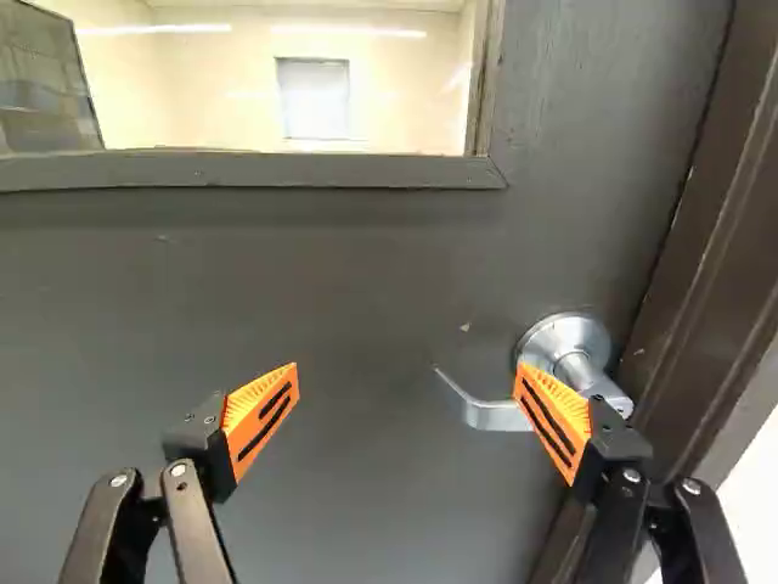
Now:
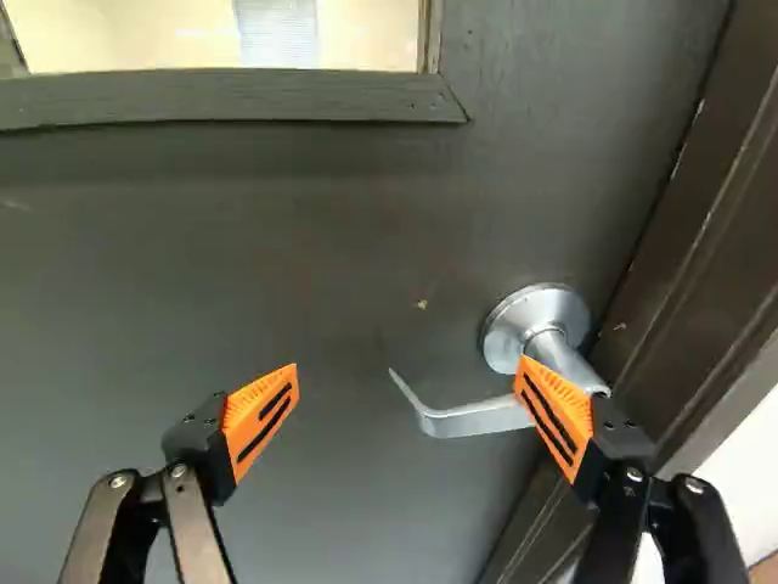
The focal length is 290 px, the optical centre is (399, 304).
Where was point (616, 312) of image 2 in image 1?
[635, 339]
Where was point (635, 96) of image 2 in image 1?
[636, 168]
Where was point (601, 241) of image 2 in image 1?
[616, 277]
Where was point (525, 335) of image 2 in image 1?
[554, 356]
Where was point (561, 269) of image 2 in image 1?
[583, 301]
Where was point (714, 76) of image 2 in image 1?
[699, 150]
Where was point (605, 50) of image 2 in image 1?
[611, 137]
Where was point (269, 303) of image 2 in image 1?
[341, 323]
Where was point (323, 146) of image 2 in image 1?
[399, 205]
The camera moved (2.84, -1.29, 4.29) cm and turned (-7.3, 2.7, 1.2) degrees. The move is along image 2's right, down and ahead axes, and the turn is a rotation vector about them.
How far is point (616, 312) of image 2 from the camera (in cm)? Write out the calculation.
Same point in image 1: (635, 339)
Lens distortion: small
With the camera's turn undone = (635, 339) rotated by (7.3, -2.7, -1.2) degrees = (612, 297)
Disparity in y = 297 − 312 = -15 px
Pixels from centre = 297 − 304 = -7 px
Depth = (focal length × move down − pixels from centre × move ahead) / disparity = (290 × (-1.29) − (-7) × 4.29) / (-15) = (-374.1 − (-30.03)) / (-15) = -344.07 / (-15) = 22.9 cm
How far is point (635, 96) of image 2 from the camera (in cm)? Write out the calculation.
Same point in image 1: (636, 168)
Lens distortion: small
With the camera's turn undone = (636, 168) rotated by (7.3, -2.7, -1.2) degrees = (626, 121)
Disparity in y = 121 − 96 = 25 px
Pixels from centre = 121 − 304 = -183 px
Depth = (focal length × move down − pixels from centre × move ahead) / disparity = (290 × (-1.29) − (-183) × 4.29) / 25 = (-374.1 − (-785.07)) / 25 = 410.97 / 25 = 16.4 cm
